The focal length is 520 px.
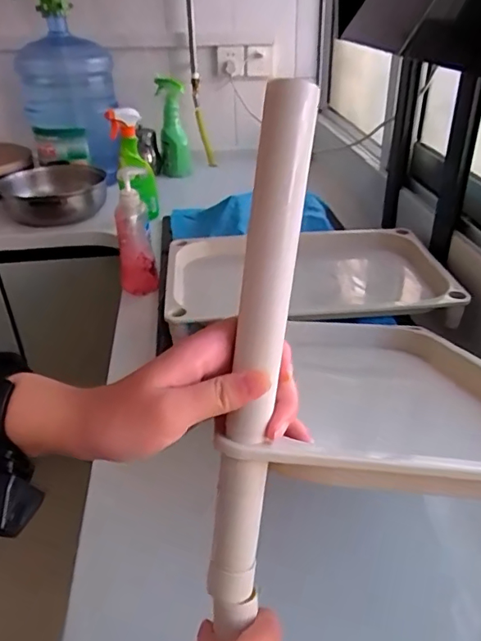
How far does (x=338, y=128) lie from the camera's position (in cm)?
149.8

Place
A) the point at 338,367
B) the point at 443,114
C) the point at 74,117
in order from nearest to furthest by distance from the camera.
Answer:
1. the point at 338,367
2. the point at 443,114
3. the point at 74,117

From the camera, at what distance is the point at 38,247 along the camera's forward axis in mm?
1294

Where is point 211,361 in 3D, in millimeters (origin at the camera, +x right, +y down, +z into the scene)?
(-16, 23, 287)

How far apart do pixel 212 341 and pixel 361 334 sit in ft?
1.50

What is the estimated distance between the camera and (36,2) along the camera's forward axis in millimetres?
1307

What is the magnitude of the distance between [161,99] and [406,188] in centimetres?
82.2

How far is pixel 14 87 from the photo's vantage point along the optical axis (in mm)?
1407

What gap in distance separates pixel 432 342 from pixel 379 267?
269 millimetres

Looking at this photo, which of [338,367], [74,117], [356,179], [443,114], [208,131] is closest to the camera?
[338,367]

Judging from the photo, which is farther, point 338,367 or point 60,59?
point 60,59

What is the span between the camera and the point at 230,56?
1532mm

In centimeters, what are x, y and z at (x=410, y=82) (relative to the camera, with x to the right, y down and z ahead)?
(31.1, -43.6, 96.1)

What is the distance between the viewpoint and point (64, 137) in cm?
140.6

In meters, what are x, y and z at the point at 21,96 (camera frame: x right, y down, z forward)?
(-0.564, -0.579, 1.386)

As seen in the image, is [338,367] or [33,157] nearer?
[338,367]

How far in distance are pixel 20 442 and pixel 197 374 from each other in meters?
0.11

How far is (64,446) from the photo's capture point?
0.29 metres

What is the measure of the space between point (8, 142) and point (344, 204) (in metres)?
0.95

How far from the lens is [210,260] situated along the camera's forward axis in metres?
0.90

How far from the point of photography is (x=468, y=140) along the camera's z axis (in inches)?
33.40

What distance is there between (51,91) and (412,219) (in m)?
1.00

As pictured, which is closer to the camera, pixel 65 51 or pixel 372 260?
pixel 372 260
